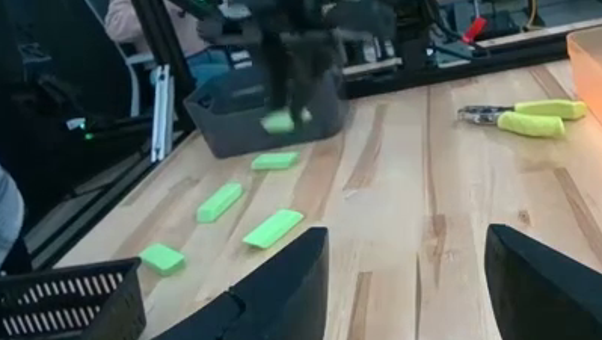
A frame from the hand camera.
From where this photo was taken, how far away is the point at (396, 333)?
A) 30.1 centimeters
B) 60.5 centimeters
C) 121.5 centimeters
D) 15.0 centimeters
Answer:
A
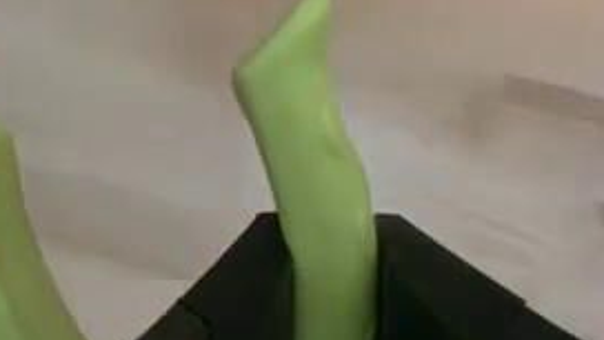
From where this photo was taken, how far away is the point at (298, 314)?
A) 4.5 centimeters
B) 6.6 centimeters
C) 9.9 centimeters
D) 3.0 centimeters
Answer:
C
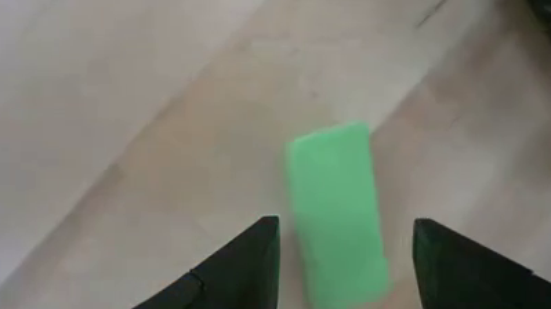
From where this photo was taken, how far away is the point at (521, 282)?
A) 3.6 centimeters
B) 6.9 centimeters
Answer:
B
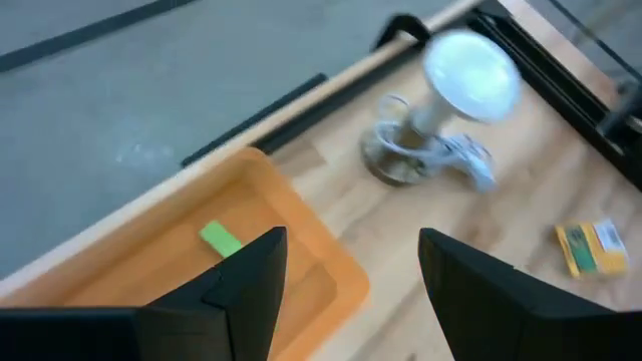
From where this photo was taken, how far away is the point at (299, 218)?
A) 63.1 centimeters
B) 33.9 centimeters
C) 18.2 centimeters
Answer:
B
